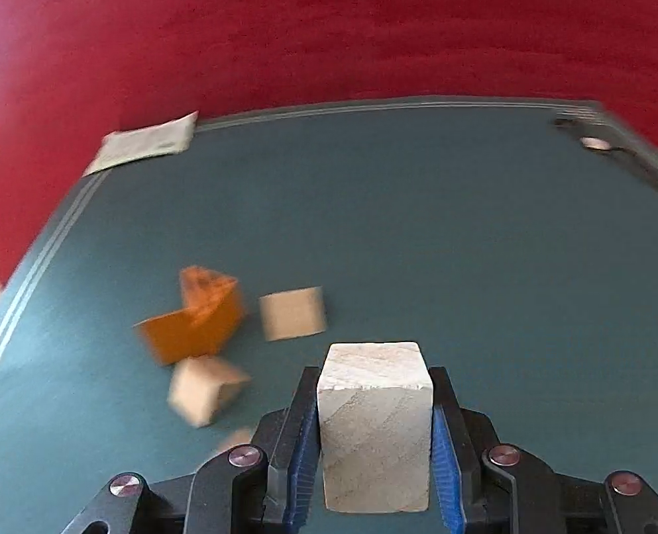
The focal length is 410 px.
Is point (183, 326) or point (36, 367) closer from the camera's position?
point (183, 326)

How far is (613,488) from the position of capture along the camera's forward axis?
0.054m

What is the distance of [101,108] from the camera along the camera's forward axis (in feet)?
1.720

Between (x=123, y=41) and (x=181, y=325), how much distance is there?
48.4 cm

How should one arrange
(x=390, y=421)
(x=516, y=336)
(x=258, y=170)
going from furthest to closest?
1. (x=258, y=170)
2. (x=516, y=336)
3. (x=390, y=421)

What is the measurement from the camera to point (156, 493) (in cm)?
7.1

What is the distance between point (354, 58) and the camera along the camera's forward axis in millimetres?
510

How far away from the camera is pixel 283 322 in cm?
24.3

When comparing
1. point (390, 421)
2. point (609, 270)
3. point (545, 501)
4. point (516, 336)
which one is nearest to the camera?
point (545, 501)

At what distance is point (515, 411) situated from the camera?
7.43 inches

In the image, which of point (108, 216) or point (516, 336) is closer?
point (516, 336)

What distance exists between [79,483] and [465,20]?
639mm

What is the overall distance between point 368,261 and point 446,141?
0.696 ft

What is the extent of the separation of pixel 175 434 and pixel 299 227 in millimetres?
186

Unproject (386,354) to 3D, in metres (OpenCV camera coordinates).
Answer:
(0.017, 0.026, 0.119)

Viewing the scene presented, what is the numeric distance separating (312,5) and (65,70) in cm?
38.5

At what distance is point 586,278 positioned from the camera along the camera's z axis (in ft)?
0.830

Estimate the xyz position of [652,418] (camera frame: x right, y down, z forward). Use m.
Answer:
(0.178, 0.086, 0.165)

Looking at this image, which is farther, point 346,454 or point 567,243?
point 567,243

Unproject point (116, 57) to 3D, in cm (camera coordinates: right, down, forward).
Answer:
(-31.8, -30.0, 48.1)

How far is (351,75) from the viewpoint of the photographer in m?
0.525

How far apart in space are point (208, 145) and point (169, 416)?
0.351 metres

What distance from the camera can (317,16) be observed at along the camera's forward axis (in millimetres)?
475
